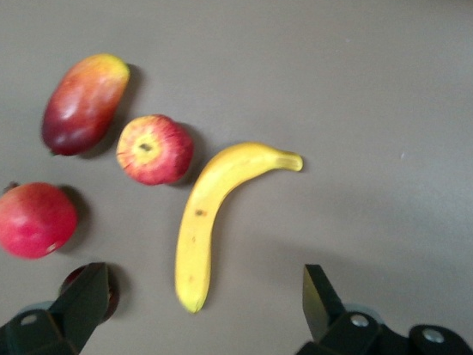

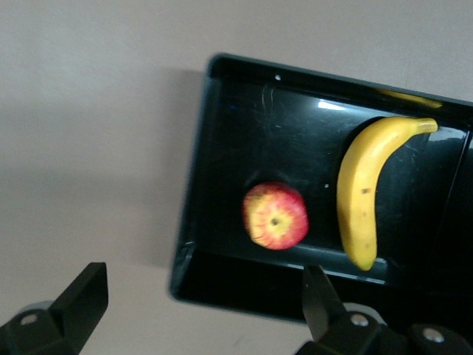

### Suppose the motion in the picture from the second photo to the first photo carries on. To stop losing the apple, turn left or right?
Left.

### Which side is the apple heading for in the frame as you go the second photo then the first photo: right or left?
Left.

